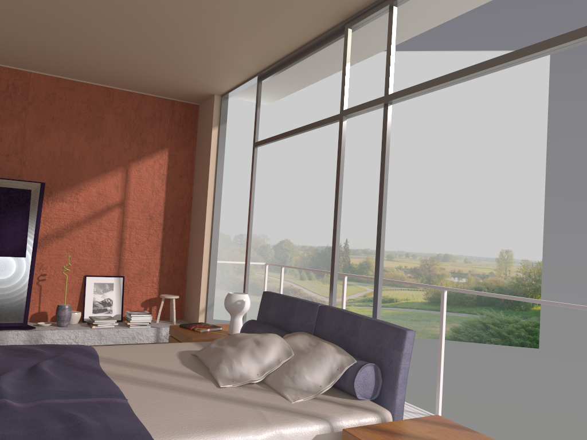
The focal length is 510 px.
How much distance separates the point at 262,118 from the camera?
23844 mm

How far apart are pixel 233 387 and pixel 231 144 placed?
864 inches

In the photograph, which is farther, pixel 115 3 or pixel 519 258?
pixel 519 258

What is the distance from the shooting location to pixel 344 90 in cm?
402

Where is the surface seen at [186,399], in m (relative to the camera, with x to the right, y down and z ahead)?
(-0.51, 0.86, 2.44)

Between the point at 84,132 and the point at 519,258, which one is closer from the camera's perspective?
the point at 84,132

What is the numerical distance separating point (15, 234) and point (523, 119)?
840 inches

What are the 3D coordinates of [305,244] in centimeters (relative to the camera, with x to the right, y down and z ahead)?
(53, 111, 2314)

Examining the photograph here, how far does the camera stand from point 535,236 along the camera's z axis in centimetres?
2147

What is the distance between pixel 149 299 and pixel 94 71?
2833mm

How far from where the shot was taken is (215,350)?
3.07 m

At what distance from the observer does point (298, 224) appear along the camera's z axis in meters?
23.2

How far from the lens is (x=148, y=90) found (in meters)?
6.38

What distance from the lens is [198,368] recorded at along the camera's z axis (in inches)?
119

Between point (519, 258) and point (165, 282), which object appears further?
point (519, 258)

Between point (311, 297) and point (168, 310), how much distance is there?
16.7 m

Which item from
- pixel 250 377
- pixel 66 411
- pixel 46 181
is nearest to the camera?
pixel 66 411

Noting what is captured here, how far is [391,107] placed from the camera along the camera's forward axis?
3.60 metres

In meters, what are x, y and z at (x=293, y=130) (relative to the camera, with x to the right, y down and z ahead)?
(0.00, -0.84, 4.78)

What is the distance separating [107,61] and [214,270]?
2671mm

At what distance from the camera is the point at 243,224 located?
2371cm

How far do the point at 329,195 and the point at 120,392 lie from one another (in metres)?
20.9

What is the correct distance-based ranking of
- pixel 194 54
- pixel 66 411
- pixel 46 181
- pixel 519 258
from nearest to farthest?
pixel 66 411
pixel 194 54
pixel 46 181
pixel 519 258
